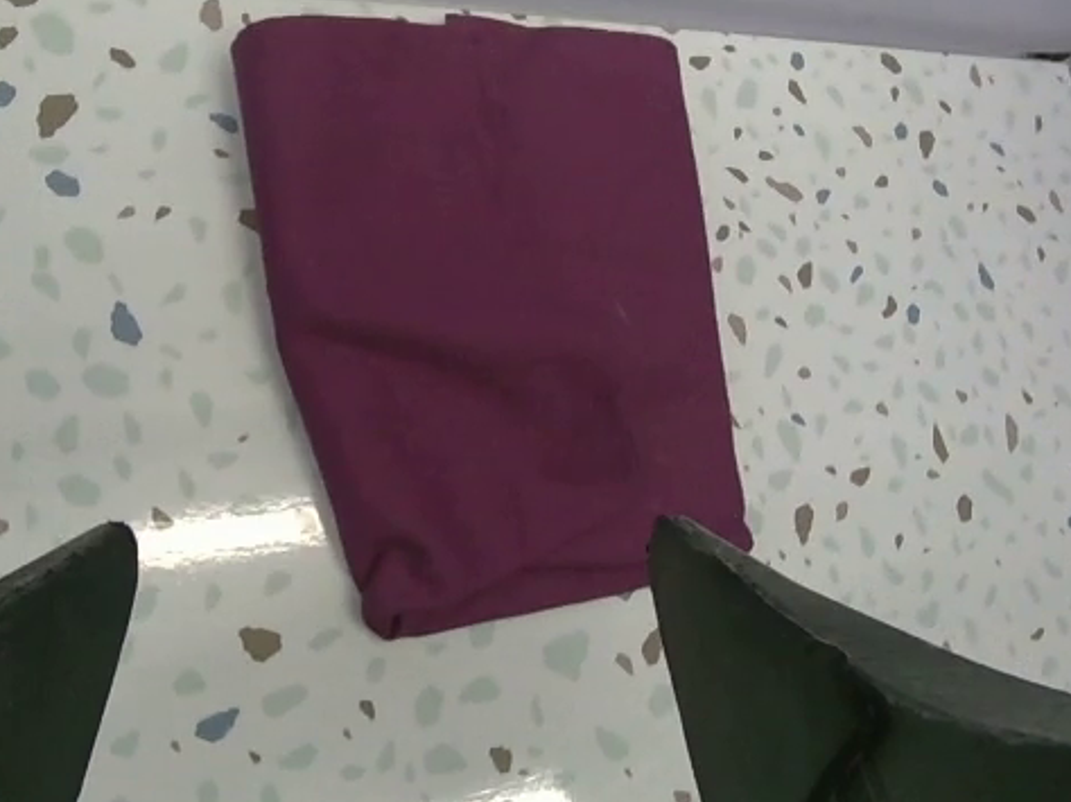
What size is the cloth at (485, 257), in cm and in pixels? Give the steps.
Real size ≈ 31.5 cm
Edges: (450, 18), (538, 608)
Apparent size = √((538 − 450)² + (608 − 18)²) = 597 px
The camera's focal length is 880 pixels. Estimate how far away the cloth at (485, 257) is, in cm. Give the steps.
Depth = focal length × real size ÷ apparent size = 880 × 31.5 ÷ 597 = 46.4 cm
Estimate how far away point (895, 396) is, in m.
0.58
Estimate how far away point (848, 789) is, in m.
0.08
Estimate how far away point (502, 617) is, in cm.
43.7
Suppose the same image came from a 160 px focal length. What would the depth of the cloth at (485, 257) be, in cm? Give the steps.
Depth = focal length × real size ÷ apparent size = 160 × 31.5 ÷ 597 = 8.4 cm
